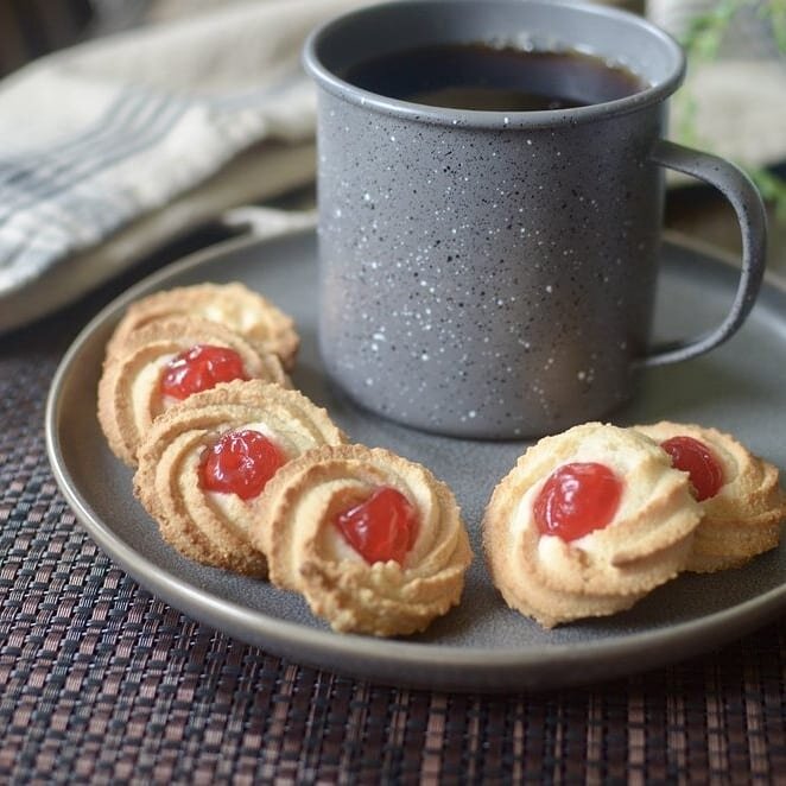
depth of the mug handle Answer: The mug handle is at a depth of 40.8 cm.
Find the depth of the swirl cookie @ <365, 538>. Answer: The estimated depth of the swirl cookie @ <365, 538> from the camera is 35.9 cm.
what depth is the black coffee at Answer: The black coffee lies at roughly 45.6 cm from the camera.
What's the as-the-crow-flies distance from the swirl cookie @ <365, 538> to the mug handle @ <749, 246>? Answer: Between the swirl cookie @ <365, 538> and the mug handle @ <749, 246>, the distance is 11.9 cm.
